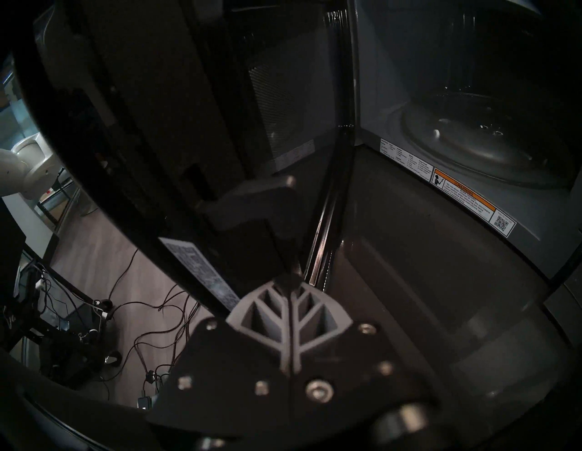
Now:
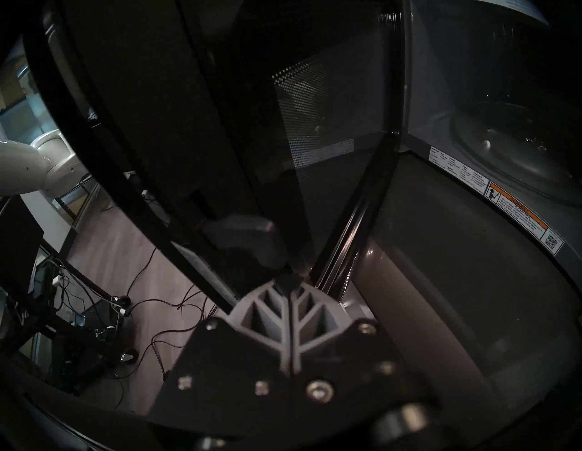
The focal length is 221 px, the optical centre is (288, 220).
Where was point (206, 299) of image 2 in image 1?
[188, 300]
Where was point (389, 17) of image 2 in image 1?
[335, 15]
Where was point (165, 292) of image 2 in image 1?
[146, 294]
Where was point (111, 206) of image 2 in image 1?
[92, 210]
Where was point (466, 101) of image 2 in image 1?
[422, 93]
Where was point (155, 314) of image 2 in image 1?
[136, 316]
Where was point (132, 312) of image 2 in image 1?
[114, 315]
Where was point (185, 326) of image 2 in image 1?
[167, 327]
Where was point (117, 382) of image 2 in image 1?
[102, 384]
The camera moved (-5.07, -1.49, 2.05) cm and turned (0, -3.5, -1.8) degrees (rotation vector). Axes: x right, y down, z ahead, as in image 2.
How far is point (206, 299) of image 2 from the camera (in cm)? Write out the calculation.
Same point in image 1: (188, 300)
Lens distortion: small
With the camera's turn undone = (188, 300) rotated by (0, 3.5, 1.8) degrees = (201, 295)
Parallax in x = 201 - 206 = -5 px, too small to triangulate
Depth ≈ 128.2 cm
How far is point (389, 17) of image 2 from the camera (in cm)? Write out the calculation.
Same point in image 1: (335, 15)
Lens distortion: too large to triangulate
Depth ≈ 25.6 cm
